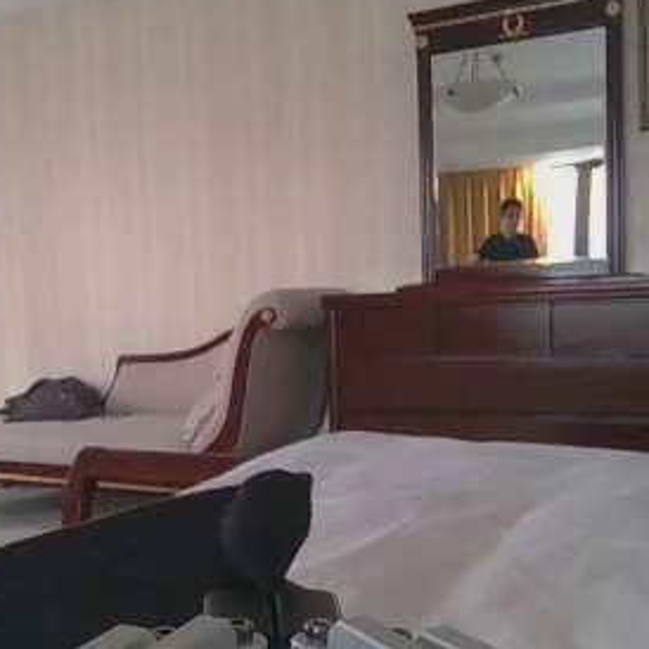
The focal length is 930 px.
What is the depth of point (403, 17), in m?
3.455
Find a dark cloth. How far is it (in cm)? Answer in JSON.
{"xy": [55, 399], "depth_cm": 404.8}
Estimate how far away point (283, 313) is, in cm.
305.9
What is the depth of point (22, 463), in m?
3.598
